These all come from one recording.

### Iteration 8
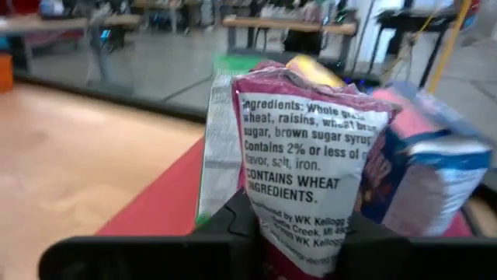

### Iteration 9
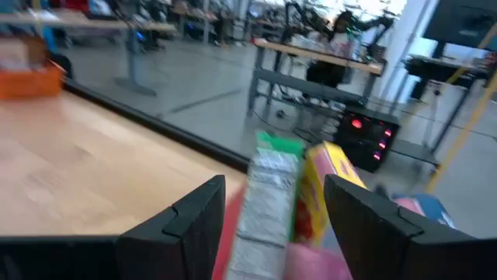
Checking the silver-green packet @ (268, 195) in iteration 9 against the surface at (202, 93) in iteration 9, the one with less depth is the silver-green packet @ (268, 195) in iteration 9.
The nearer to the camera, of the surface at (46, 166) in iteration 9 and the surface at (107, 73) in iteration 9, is the surface at (46, 166) in iteration 9.
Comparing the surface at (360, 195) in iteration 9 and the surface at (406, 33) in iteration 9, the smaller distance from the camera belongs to the surface at (360, 195) in iteration 9.
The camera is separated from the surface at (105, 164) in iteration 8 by 284 mm.
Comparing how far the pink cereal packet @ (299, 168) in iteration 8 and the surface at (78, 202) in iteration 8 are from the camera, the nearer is the pink cereal packet @ (299, 168) in iteration 8.
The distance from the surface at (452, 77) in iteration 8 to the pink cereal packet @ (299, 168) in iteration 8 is 4531 mm.
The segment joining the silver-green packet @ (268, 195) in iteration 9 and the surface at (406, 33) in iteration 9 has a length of 3210 mm.
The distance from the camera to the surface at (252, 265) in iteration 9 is 162 mm.
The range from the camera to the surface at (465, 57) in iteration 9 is 2207 mm.
